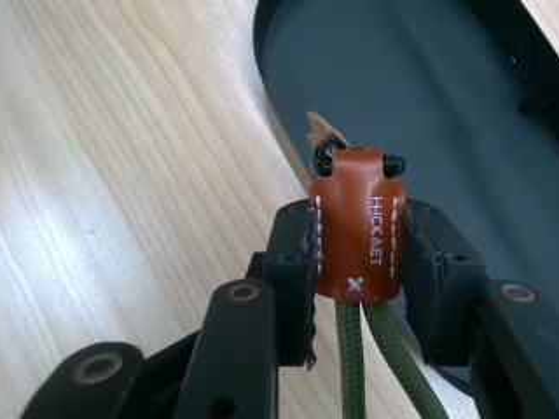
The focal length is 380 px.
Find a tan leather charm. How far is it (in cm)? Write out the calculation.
Position in the image: (357, 198)
Endpoints: (315, 225), (400, 225)
Size in the image = 400 - 315 = 85 px
Real size ≈ 2.0 cm
Distance = focal length × real size / size in the image = 380 × 2.0 / 85 = 8.9 cm
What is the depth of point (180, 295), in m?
0.22
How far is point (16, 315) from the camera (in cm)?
21.7
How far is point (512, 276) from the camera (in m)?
0.22
